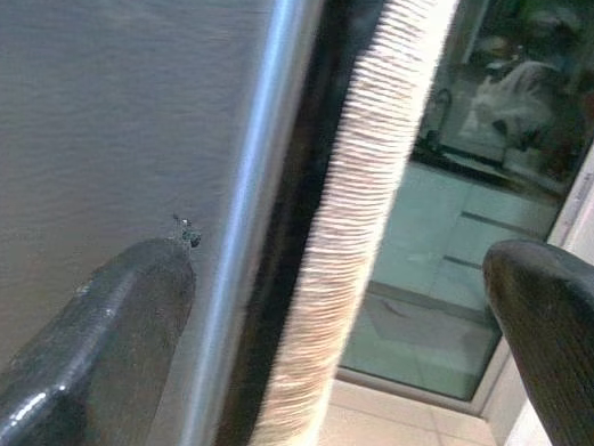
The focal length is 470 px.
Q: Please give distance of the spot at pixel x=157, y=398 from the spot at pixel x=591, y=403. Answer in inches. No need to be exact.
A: Looks like 3 in.
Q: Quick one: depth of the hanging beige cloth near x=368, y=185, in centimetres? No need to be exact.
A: Depth: 12 cm.
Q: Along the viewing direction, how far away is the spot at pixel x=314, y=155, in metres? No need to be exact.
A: Looks like 0.11 m.
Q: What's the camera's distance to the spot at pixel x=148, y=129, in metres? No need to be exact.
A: The spot at pixel x=148, y=129 sits about 0.11 m away.
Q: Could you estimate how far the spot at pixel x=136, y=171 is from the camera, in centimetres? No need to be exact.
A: About 12 cm.
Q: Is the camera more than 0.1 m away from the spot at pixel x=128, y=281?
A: No.
